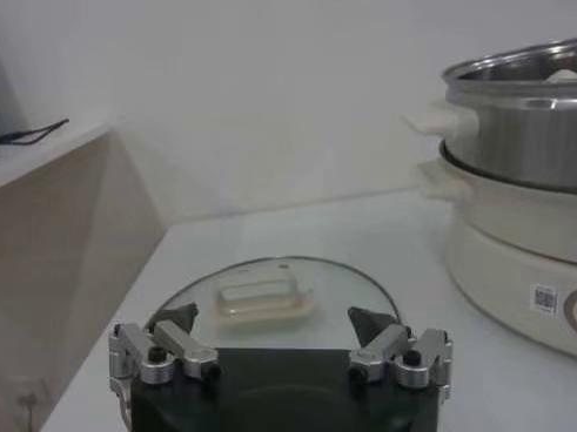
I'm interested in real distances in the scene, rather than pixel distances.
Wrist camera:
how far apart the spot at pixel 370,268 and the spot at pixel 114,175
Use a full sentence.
The actual distance between the spot at pixel 370,268 and the spot at pixel 114,175 is close to 49.1 cm.

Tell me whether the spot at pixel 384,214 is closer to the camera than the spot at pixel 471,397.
no

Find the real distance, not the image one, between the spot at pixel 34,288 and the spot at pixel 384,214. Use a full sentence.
The estimated distance from the spot at pixel 384,214 to the spot at pixel 34,288 is 74.8 cm.

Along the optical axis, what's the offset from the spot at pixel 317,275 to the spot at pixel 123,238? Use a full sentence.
With the spot at pixel 317,275 set to zero depth, the spot at pixel 123,238 sits at 25.9 cm.

